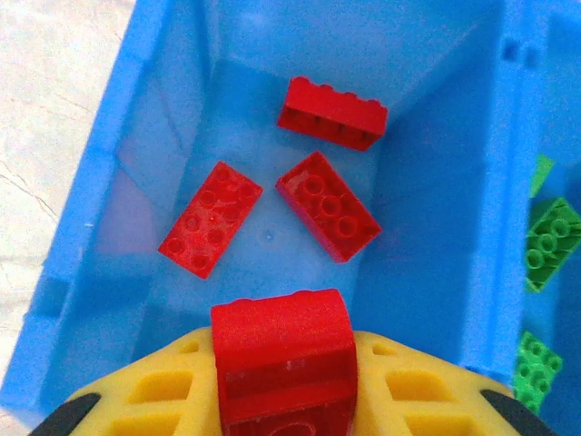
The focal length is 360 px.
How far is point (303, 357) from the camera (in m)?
0.075
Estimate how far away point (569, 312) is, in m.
0.247
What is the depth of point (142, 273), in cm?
18.8
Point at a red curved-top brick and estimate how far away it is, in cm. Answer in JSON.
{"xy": [283, 359], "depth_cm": 7.4}
